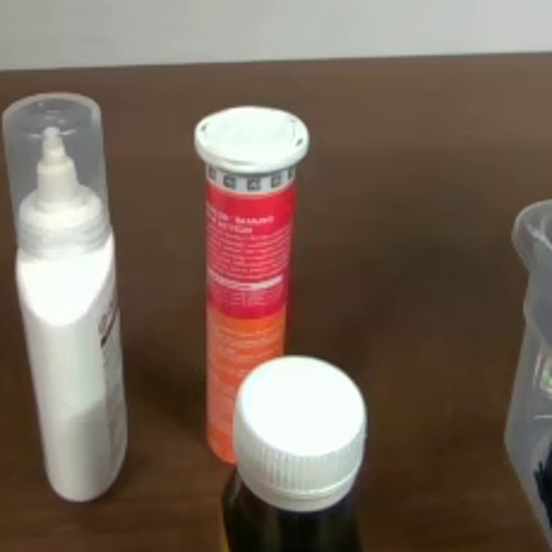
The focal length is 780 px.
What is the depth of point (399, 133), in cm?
52.1
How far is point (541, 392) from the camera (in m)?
0.267
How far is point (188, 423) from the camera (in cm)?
31.6
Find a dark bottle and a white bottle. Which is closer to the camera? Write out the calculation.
Dark bottle: pixel (301, 414), depth ≈ 17.5 cm
White bottle: pixel (66, 260), depth ≈ 24.3 cm
Compare the depths: 17.5 < 24.3
Answer: dark bottle
